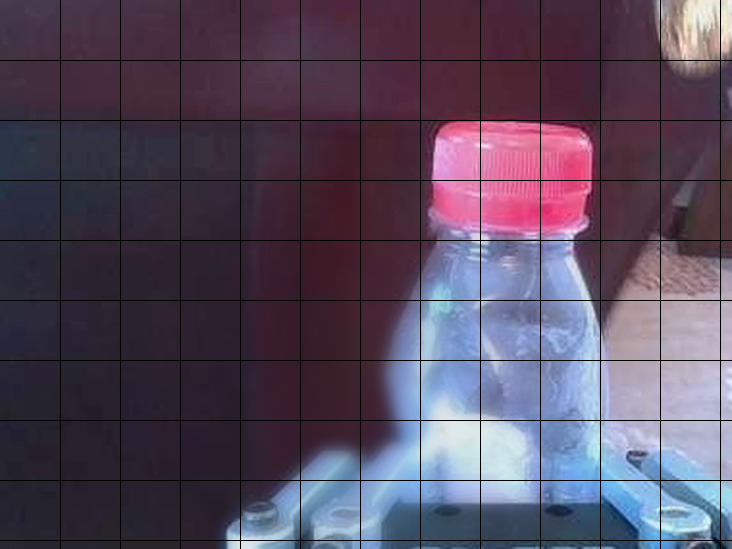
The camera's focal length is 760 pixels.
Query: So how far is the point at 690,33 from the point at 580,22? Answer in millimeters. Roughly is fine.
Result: 51
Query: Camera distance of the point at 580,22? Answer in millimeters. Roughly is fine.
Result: 294
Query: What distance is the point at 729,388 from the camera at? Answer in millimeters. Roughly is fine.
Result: 1322
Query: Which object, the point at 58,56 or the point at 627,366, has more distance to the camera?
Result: point at 627,366
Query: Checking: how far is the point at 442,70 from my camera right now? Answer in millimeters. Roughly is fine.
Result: 293
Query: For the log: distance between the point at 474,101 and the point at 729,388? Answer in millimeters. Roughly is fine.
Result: 1227
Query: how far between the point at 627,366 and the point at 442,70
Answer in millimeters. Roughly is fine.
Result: 1187
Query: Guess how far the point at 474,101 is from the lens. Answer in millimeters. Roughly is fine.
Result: 303
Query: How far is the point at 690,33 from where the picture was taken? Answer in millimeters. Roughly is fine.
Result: 303
